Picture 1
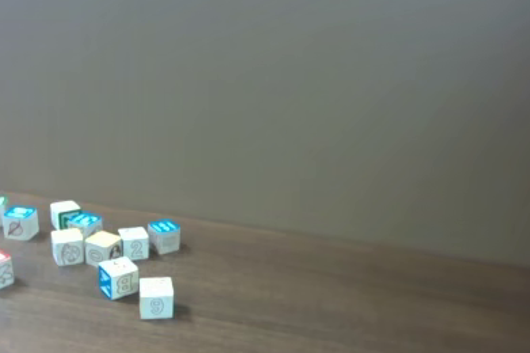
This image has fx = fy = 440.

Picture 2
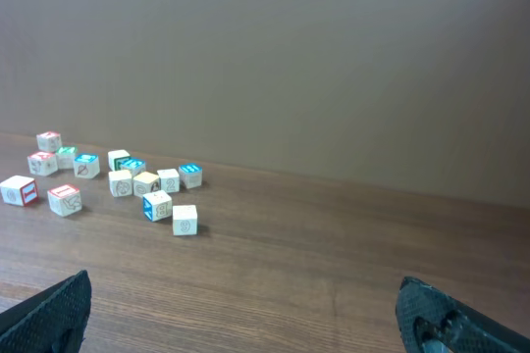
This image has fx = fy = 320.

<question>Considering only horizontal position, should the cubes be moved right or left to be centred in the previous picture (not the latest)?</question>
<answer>right</answer>
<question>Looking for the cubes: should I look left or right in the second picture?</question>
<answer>left</answer>
